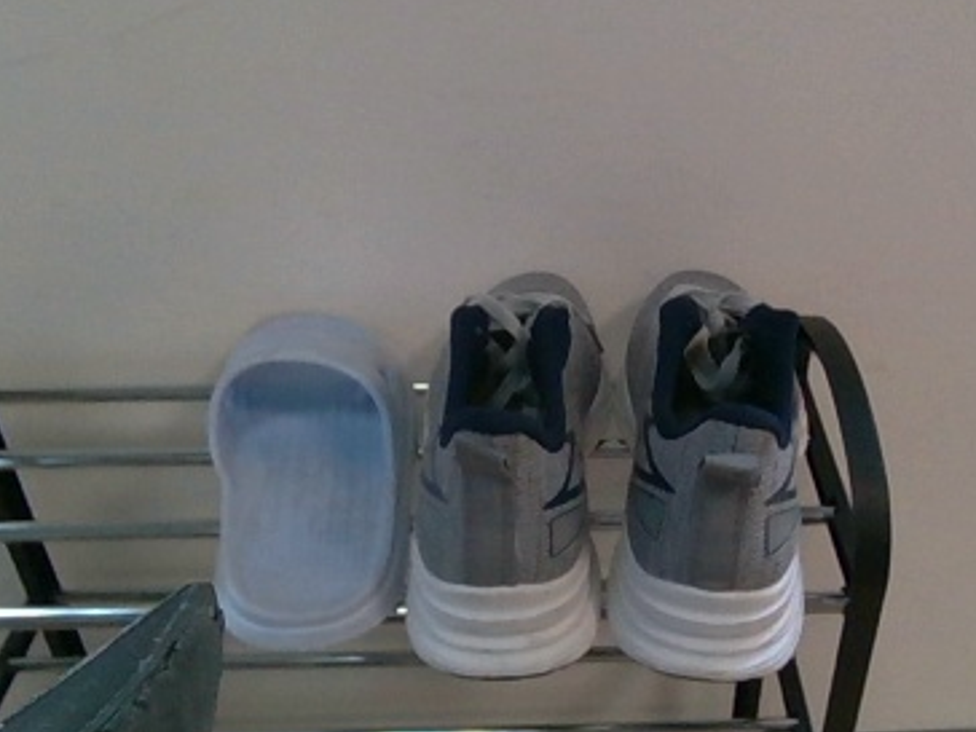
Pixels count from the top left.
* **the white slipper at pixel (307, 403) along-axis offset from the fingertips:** 37.3 cm
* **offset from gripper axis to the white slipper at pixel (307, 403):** Left by 14.3 cm, then down by 20.2 cm
